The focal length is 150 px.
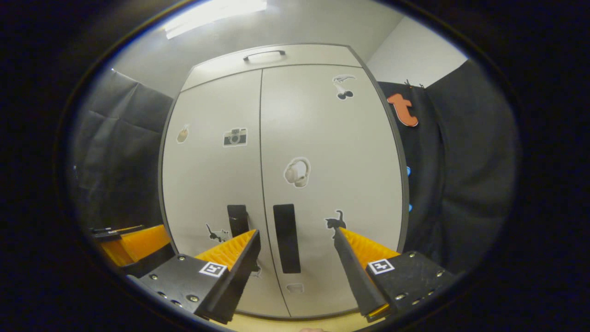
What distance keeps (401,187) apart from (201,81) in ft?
1.704

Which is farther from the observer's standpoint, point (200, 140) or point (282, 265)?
point (200, 140)

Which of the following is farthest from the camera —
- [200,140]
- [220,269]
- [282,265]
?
[200,140]

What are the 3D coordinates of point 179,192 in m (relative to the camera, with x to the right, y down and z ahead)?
(-0.226, 0.049, 0.215)

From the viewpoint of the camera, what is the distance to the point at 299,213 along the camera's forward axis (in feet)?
0.685

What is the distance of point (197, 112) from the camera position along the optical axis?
0.239 meters

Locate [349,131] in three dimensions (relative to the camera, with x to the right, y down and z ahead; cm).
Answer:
(8.8, -7.1, 22.3)

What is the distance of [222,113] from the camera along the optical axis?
0.236m

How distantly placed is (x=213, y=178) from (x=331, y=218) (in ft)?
0.665

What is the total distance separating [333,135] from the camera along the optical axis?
0.223 meters

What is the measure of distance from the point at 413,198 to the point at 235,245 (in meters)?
0.724

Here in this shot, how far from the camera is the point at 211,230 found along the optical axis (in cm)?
20.7

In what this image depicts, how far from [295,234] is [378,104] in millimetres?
296

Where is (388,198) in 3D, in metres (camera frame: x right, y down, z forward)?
(0.153, 0.054, 0.203)

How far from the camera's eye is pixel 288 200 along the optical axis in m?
0.212

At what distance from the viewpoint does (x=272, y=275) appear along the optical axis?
0.639 feet

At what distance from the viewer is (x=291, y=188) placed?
21.4cm

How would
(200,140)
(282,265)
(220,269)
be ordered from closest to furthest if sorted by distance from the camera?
(220,269) < (282,265) < (200,140)

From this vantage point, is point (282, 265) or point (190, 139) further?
point (190, 139)

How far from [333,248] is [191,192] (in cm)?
26.8

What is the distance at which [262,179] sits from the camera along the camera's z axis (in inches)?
8.58

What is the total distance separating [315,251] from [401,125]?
0.720 metres
